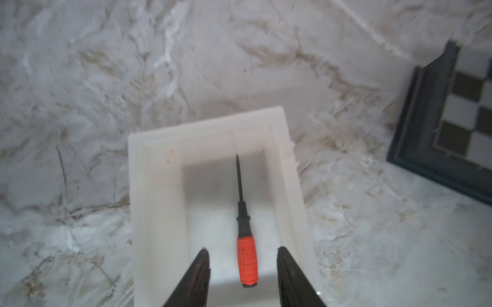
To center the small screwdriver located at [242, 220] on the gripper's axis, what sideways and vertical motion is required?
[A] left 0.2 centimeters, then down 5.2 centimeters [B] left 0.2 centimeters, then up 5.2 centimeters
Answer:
A
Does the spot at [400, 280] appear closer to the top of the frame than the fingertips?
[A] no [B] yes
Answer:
A
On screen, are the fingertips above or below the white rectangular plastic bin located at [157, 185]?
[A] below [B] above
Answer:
A
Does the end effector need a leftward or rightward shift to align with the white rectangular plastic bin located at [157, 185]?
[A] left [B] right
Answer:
A
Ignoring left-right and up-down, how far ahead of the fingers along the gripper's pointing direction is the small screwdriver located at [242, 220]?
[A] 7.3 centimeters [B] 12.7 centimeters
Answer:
A
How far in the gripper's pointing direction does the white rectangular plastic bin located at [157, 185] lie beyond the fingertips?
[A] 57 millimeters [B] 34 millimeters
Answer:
A
